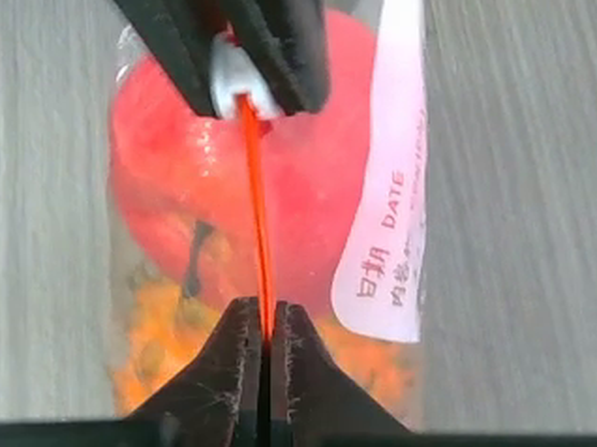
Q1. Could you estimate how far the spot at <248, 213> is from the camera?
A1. 0.155m.

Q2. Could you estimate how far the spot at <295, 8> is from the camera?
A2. 0.107m.

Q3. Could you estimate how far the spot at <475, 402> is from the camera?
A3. 0.375m.

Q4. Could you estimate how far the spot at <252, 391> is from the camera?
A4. 0.100m.

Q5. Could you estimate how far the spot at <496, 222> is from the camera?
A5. 0.407m.

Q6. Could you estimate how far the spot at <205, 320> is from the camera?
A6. 0.172m.

